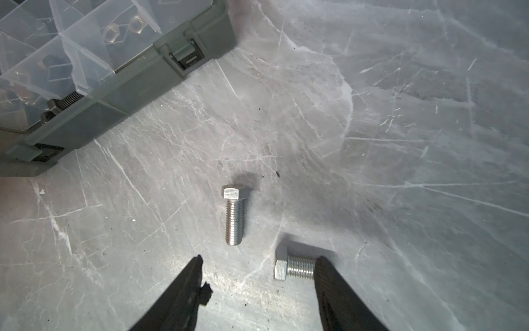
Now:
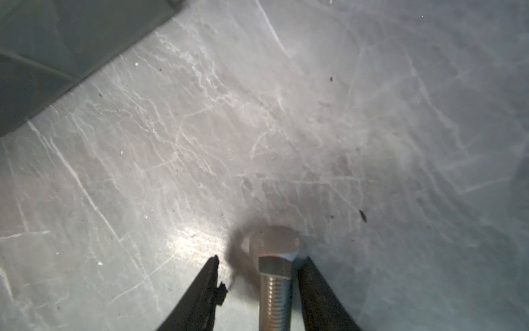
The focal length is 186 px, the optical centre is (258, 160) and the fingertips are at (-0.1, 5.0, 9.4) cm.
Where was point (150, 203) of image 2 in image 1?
[166, 180]
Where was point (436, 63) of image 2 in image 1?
[304, 100]
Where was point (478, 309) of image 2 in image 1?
[333, 215]
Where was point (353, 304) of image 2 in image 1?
[276, 222]
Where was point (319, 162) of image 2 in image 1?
[255, 149]
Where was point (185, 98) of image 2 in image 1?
[187, 121]
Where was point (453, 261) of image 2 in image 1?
[320, 192]
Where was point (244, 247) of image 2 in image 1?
[218, 198]
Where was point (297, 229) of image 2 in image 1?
[246, 185]
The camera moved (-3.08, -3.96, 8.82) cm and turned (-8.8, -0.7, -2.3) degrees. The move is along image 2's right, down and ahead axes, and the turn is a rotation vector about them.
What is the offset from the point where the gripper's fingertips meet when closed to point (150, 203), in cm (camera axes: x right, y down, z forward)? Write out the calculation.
Same point in image 1: (166, 180)
Lens distortion: small
With the camera's turn undone = (166, 180) rotated by (8.8, 0.7, 2.3) degrees = (169, 148)
Parallax in y = 148 - 203 = -55 px
Pixels from centre = 148 - 160 = -12 px
Depth = (focal length * move down - pixels from centre * move ahead) / parallax = (186 * (-3.96) - (-12) * 8.82) / (-55) = (-736.56 - (-105.84)) / (-55) = -630.72 / (-55) = 11.5 cm
Right of the camera ~ -6.7 cm
Down from the camera ~ 2.5 cm
Offset = (right, down, depth) - fingertips = (-6.7, 2.5, 11.5) - (-0.1, 5.0, 9.4) = (-6.6, -2.5, 2.1) cm
Between the fingers? no
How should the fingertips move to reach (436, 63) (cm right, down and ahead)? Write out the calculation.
Same point in image 1: (304, 100)
Lens distortion: small
With the camera's turn undone = (304, 100) rotated by (8.8, 0.7, 2.3) degrees = (313, 68)
Parallax in x = 313 - 436 = -123 px
Pixels from centre = 313 - 258 = 55 px
Depth = (focal length * move right - pixels from centre * move ahead) / parallax = (186 * (-3.08) - 55 * 8.82) / (-123) = (-572.88 - 485.1) / (-123) = -1057.98 / (-123) = 8.6 cm
Right of the camera ~ 8.3 cm
Down from the camera ~ -4.2 cm
Offset = (right, down, depth) - fingertips = (8.3, -4.2, 8.6) - (-0.1, 5.0, 9.4) = (8.4, -9.2, -0.8) cm
Between the fingers? no
